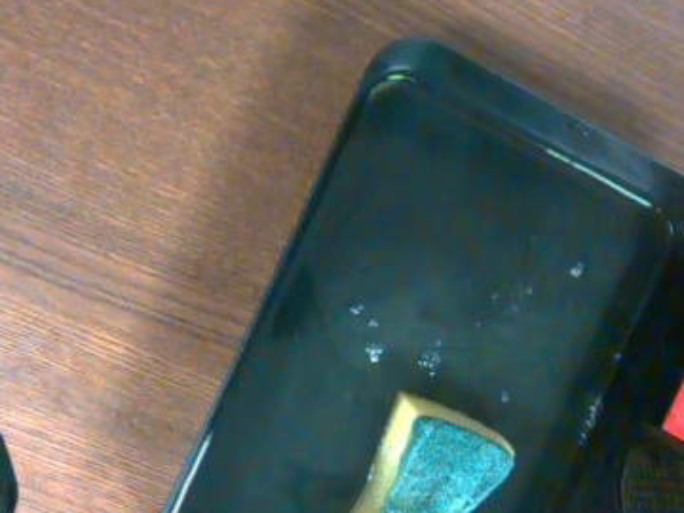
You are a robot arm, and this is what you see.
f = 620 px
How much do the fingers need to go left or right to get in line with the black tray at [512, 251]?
right 93 mm
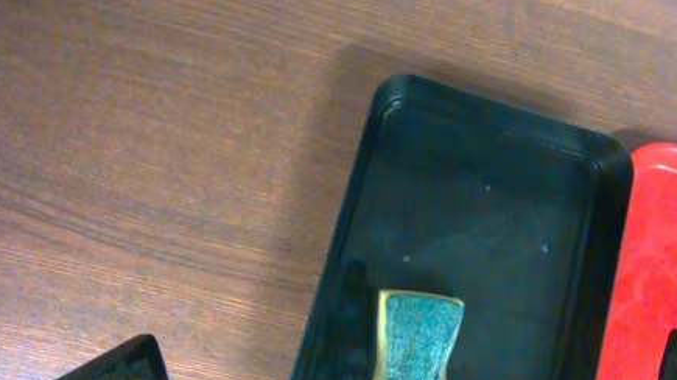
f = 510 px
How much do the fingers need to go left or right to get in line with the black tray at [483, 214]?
right 49 mm
